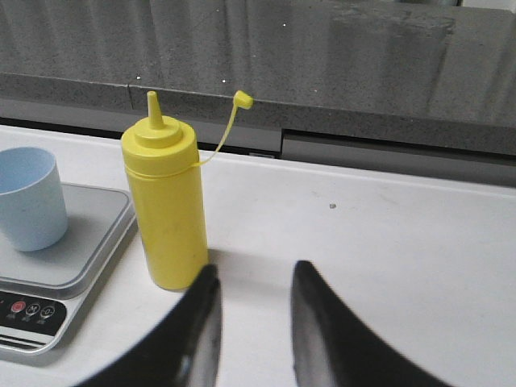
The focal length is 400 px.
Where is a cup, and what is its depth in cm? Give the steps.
Pixel: (33, 210)
Edges: (33, 147), (33, 250)
Size in pixels = 250 - 147 = 103 px
Physical size ≈ 9.9 cm
Depth = focal length × physical size / size in pixels = 400 × 9.9 / 103 = 38.4 cm
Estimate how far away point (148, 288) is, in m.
0.404
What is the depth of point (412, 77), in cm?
60.9
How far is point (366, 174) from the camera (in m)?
0.568
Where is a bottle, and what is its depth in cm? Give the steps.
Pixel: (160, 152)
Edges: (132, 195), (201, 184)
Size in pixels = √((201 - 132)² + (195 - 184)²) = 70 px
Physical size ≈ 5.6 cm
Depth = focal length × physical size / size in pixels = 400 × 5.6 / 70 = 32.0 cm
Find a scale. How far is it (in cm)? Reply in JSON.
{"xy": [47, 282], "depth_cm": 36.7}
